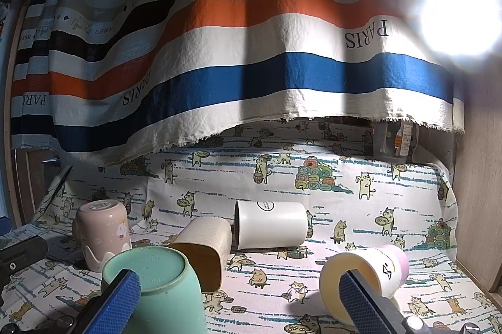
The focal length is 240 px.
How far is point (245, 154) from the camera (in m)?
0.45
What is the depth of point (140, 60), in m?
0.42
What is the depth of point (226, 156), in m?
0.46
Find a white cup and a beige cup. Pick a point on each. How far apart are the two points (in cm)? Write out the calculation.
White cup: pixel (263, 224), depth ≈ 35.9 cm
Beige cup: pixel (101, 222), depth ≈ 28.5 cm
Offset across the image ≈ 22.4 cm
Depth offset = 35.9 - 28.5 = 7.4 cm
Distance = √(offset across the image² + depth offset²) = √(22.4² + 7.4²) = 23.6 cm
